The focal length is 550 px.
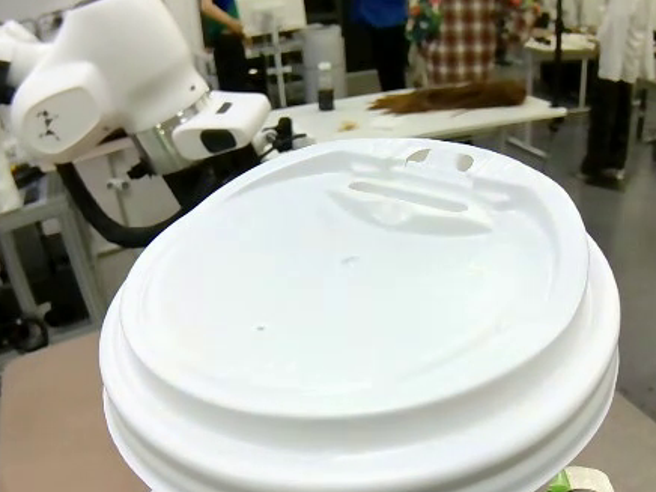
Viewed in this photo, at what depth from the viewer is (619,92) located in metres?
3.165

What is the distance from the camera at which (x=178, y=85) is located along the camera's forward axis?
461 millimetres

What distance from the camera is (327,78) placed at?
202.1cm

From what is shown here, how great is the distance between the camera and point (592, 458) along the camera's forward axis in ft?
5.062

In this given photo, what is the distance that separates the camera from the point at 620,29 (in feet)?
9.655

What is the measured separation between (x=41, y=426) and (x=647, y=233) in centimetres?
310.6

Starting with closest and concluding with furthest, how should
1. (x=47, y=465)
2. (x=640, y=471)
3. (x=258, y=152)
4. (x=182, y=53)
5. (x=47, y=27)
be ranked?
(x=182, y=53) → (x=258, y=152) → (x=47, y=465) → (x=640, y=471) → (x=47, y=27)

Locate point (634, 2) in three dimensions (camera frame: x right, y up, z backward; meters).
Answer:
(1.860, 1.549, -2.800)

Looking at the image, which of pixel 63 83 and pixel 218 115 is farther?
pixel 218 115

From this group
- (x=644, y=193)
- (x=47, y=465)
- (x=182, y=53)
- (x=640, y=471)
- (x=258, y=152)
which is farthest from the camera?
(x=644, y=193)

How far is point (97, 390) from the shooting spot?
770mm

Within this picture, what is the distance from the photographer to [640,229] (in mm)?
2855

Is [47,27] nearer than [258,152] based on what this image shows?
No

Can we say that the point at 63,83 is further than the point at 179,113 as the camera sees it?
No

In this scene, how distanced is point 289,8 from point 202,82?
4.827 meters

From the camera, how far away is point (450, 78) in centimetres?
244.7

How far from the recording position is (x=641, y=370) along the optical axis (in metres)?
1.871

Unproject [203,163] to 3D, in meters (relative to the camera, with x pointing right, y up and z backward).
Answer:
(-0.115, 0.077, -0.498)

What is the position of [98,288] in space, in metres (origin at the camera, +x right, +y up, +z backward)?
(-1.004, -0.171, -2.263)

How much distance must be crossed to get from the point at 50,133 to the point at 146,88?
0.089 m

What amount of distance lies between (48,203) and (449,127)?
1493mm

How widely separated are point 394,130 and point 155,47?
4.546 ft

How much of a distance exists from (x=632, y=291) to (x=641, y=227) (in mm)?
736
